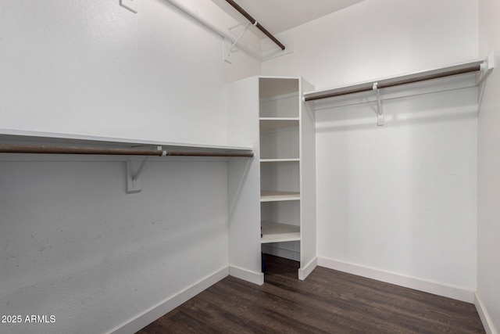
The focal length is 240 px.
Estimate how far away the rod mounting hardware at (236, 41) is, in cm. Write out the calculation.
Edges: (249, 23), (227, 56)
True span ≈ 36.5 cm
Span in the image = √((249 − 227)² + (56 − 23)²) = 40 px
Depth = focal length × true span / span in the image = 240 × 36.5 / 40 = 219.0 cm
